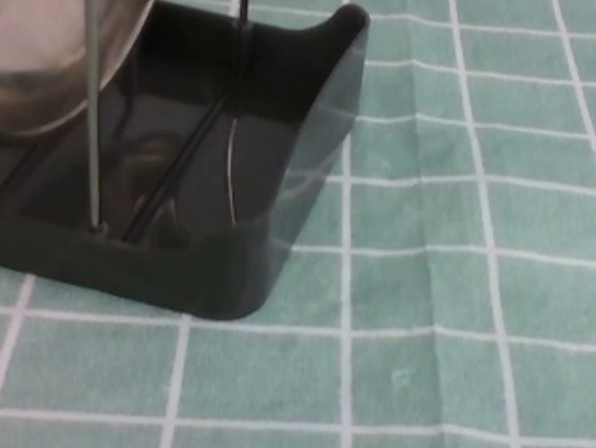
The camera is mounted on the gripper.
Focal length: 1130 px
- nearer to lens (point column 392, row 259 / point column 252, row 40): point column 392, row 259
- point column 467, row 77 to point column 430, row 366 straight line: 0.172 m
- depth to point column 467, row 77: 0.478 m
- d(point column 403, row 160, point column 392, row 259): 0.058 m
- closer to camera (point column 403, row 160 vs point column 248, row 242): point column 248, row 242
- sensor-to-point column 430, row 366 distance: 0.345 m
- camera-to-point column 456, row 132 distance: 0.445 m
